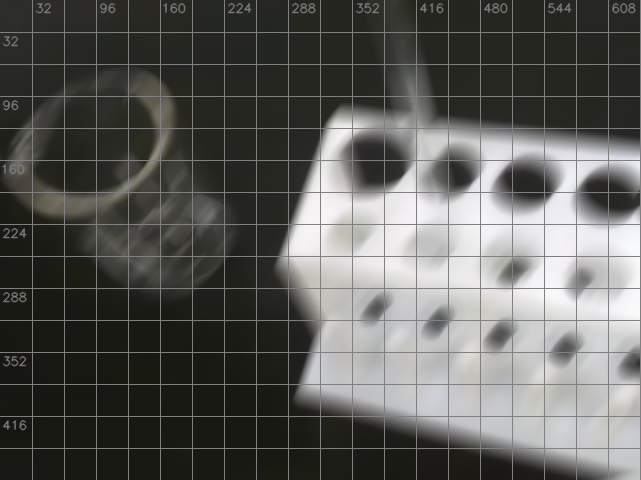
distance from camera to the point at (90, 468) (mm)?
318 mm.
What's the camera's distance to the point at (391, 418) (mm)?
Roughly 300 mm from the viewpoint.
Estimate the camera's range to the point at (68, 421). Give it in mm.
The point at (68, 421) sits about 331 mm away.
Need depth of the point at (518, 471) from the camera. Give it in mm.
Depth: 283 mm.
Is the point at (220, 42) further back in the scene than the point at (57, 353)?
yes
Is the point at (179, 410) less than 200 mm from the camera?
no
